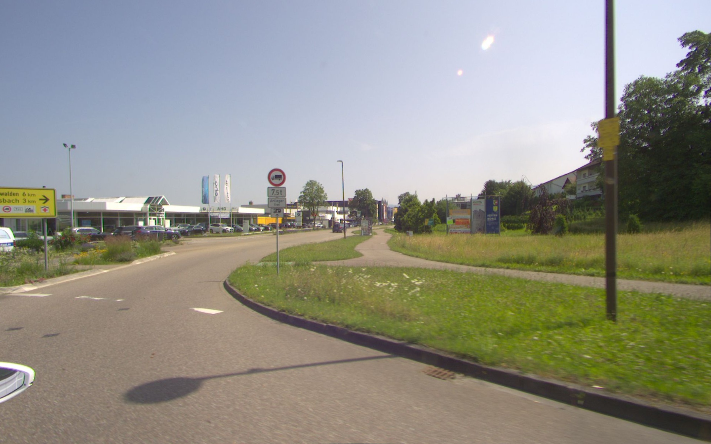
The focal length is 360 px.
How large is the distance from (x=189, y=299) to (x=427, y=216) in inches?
1669

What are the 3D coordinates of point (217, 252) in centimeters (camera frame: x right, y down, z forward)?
(-877, 147, 2309)

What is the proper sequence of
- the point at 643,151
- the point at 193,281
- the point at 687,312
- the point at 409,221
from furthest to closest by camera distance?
the point at 409,221
the point at 643,151
the point at 193,281
the point at 687,312

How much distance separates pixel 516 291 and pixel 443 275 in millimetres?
3313

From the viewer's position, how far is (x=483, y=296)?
7.41 metres

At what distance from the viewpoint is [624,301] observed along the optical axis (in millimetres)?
6757

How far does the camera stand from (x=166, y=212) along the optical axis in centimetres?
6246

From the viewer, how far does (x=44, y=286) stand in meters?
10.2

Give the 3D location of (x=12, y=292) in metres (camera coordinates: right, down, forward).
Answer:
(-9.08, 1.62, 9.62)

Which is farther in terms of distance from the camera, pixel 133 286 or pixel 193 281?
pixel 193 281

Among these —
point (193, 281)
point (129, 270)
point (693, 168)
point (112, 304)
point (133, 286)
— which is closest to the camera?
point (112, 304)

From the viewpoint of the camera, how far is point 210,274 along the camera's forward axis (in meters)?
13.1

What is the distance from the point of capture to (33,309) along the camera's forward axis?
726 cm

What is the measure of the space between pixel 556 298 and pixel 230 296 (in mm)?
7099

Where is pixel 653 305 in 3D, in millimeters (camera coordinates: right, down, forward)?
(5203, 1300, 6369)

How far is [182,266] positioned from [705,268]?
1766cm

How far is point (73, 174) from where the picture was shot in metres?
35.3

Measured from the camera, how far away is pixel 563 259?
12305mm

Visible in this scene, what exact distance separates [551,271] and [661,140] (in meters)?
37.6

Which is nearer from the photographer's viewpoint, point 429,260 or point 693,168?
point 429,260

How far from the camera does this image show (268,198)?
11753 millimetres

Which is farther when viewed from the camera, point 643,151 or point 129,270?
point 643,151

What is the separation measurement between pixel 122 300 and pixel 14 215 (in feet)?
25.2
